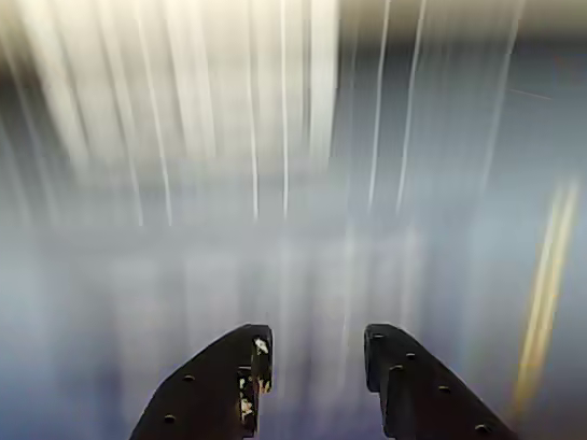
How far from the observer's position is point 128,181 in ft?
0.578

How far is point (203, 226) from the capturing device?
0.184 m

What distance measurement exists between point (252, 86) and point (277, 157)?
20 millimetres

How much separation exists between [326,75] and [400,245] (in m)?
0.053

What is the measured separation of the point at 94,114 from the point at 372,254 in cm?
8.3

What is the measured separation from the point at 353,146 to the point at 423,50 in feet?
0.100

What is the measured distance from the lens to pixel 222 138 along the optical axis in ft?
0.577

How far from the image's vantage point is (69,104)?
0.168 metres

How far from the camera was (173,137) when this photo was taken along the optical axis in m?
0.174

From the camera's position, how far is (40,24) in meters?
0.158

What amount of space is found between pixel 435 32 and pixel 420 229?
0.054 meters

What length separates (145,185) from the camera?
0.177 m

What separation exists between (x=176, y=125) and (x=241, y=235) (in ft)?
0.113

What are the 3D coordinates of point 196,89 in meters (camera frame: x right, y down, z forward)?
(-0.023, -0.031, 0.170)

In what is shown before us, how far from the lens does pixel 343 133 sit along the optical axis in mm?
181

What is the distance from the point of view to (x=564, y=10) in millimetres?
176

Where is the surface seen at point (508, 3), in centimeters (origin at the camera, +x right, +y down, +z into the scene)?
(5.5, -5.5, 17.4)

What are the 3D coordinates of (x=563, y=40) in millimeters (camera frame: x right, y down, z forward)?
(71, -47, 180)
